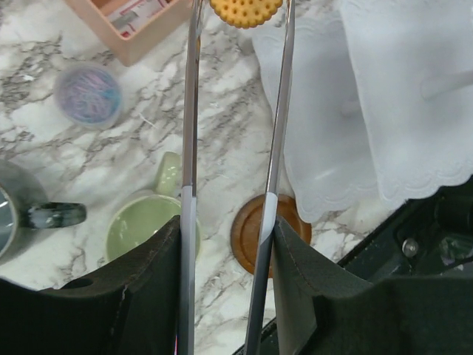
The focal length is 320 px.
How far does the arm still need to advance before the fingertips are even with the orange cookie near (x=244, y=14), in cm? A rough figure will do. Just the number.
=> 11
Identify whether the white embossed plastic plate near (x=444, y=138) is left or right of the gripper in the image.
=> right
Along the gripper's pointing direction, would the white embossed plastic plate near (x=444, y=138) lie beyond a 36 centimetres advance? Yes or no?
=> no
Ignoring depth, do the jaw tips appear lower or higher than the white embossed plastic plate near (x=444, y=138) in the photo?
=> lower
